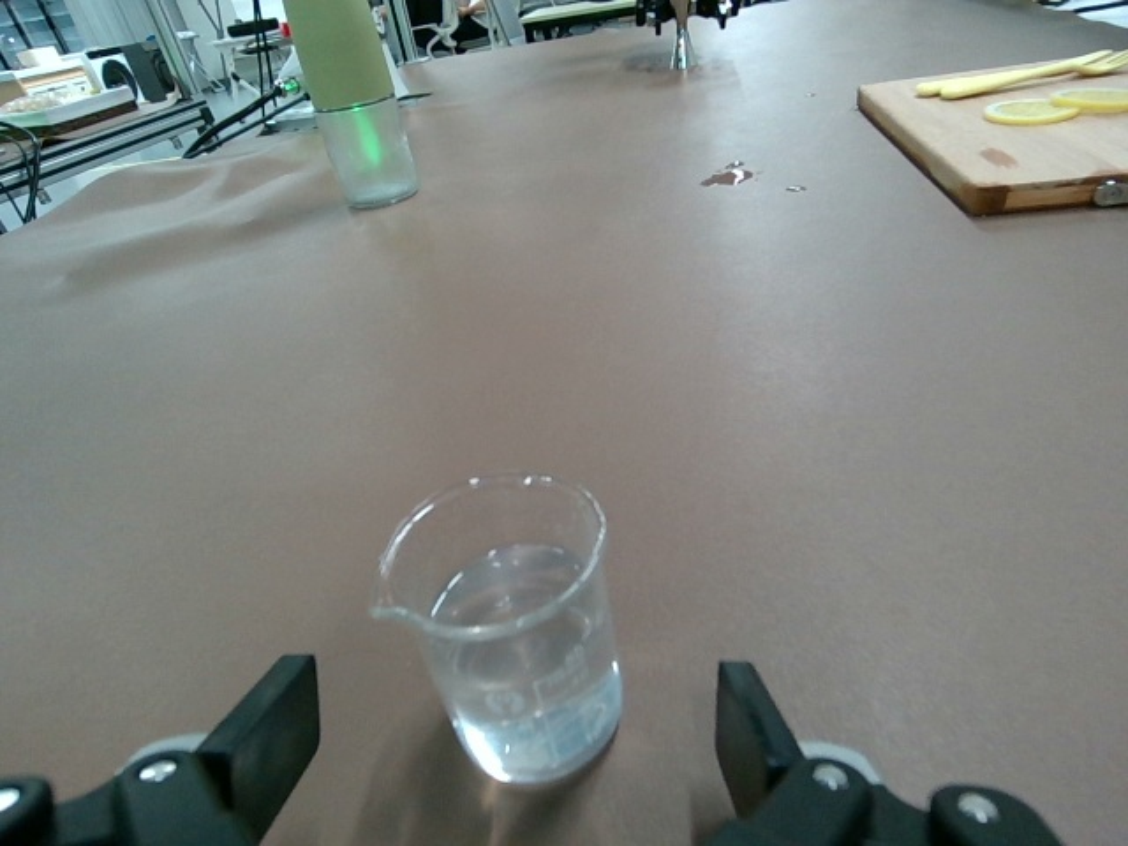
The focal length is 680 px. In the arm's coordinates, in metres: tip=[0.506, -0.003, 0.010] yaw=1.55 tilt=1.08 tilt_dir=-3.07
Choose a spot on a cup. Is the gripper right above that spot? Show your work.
Cup: at (490, 568)
Spot straight below the gripper: (538, 716)
Gap right in the image ≈ -0.006 m
Gap up in the image ≈ 0.023 m
Image right, in the arm's axes = (cos(yaw), sin(yaw)) = (cos(1.55), sin(1.55)) = (0.021, 1.000)
Image up, in the arm's axes = (-sin(yaw), cos(yaw)) = (-1.000, 0.021)
Move = gap right · image right + gap up · image up = -0.006 · (0.021, 1.000) + 0.023 · (-1.000, 0.021) = (-0.023, -0.006) m
New position = tip + move = (0.506, -0.003) + (-0.023, -0.006) = (0.483, -0.009) m
Distance to move = √((-0.023)² + (-0.006)²) = 0.024 m
Lined up (within 0.02 m)? 0.024 ≥ 0.02, so no
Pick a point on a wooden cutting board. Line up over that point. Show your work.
Wooden cutting board: at (996, 168)
Spot straight below the gripper: (538, 716)
Gap right in the image ≈ 0.274 m
Gap up in the image ≈ 0.319 m
Image right, in the arm's axes = (cos(yaw), sin(yaw)) = (cos(1.55), sin(1.55)) = (0.021, 1.000)
Image up, in the arm's axes = (-sin(yaw), cos(yaw)) = (-1.000, 0.021)
Move = gap right · image right + gap up · image up = 0.274 · (0.021, 1.000) + 0.319 · (-1.000, 0.021) = (-0.313, 0.281) m
New position = tip + move = (0.506, -0.003) + (-0.313, 0.281) = (0.193, 0.278) m
Distance to move = √((-0.313)² + 0.281²) = 0.421 m
Lined up before the move (within 0.02 m)? 0.421 ≥ 0.02, so no
